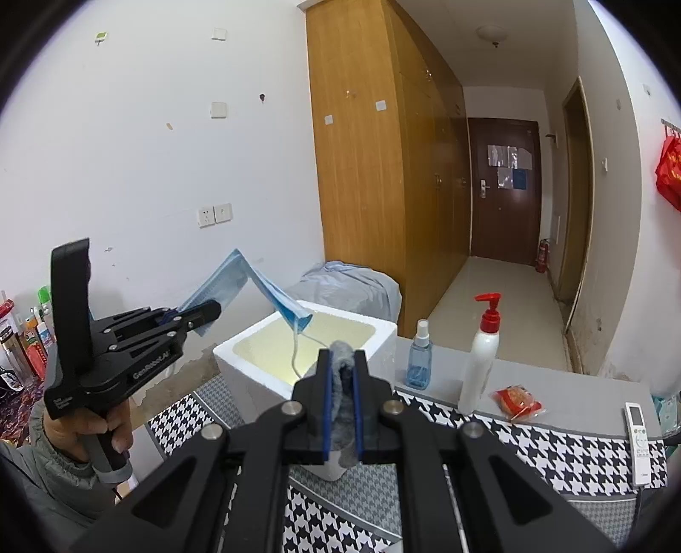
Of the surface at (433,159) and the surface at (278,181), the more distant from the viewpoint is the surface at (433,159).
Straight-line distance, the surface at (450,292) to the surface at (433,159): 1.33 metres.
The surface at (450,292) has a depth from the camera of 2.45 metres.
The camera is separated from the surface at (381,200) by 1.39 metres.
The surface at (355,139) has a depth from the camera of 1.33 metres.
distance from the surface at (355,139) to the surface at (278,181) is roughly 0.51 metres
